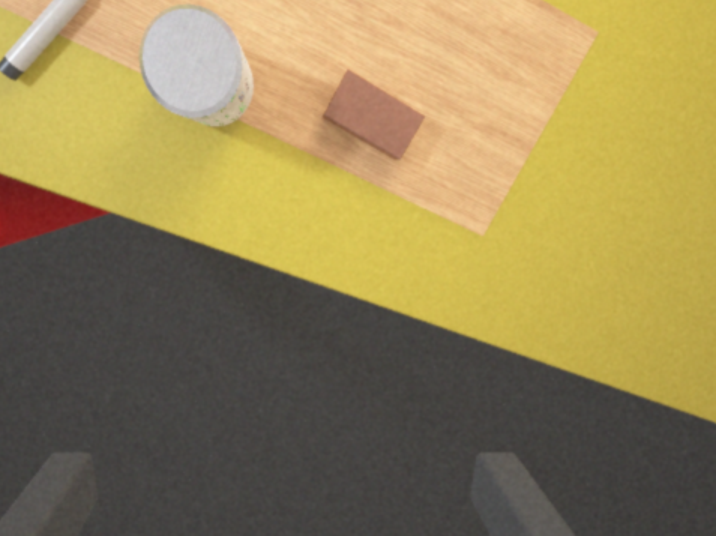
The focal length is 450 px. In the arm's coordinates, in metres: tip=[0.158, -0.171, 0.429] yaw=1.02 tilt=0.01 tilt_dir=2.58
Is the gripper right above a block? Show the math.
Block: at (373, 116)
Spot straight below the gripper: (289, 228)
Offset right in the image ≈ 0.076 m
Offset up in the image ≈ 0.109 m
Image right, in the arm's axes = (cos(yaw), sin(yaw)) = (cos(1.02), sin(1.02)) = (0.523, 0.852)
Image up, in the arm's axes = (-sin(yaw), cos(yaw)) = (-0.852, 0.523)
Move = offset right × image right + offset up × image up = 0.076 × (0.523, 0.852) + 0.109 × (-0.852, 0.523) = (-0.053, 0.122) m
New position = tip + move = (0.158, -0.171) + (-0.053, 0.122) = (0.105, -0.049) m
Distance to move = √((-0.053)² + 0.122²) = 0.133 m
Lined up (within 0.02 m)? 0.133 ≥ 0.02, so no
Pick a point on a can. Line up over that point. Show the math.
Can: at (195, 65)
Spot straight below the gripper: (289, 228)
Offset right in the image ≈ -0.067 m
Offset up in the image ≈ 0.134 m
Image right, in the arm's axes = (cos(yaw), sin(yaw)) = (cos(1.02), sin(1.02)) = (0.523, 0.852)
Image up, in the arm's axes = (-sin(yaw), cos(yaw)) = (-0.852, 0.523)
Move = offset right × image right + offset up × image up = -0.067 × (0.523, 0.852) + 0.134 × (-0.852, 0.523) = (-0.149, 0.013) m
New position = tip + move = (0.158, -0.171) + (-0.149, 0.013) = (0.009, -0.158) m
Distance to move = √((-0.149)² + 0.013²) = 0.150 m
Lined up before moving (within 0.02 m)? 0.150 ≥ 0.02, so no
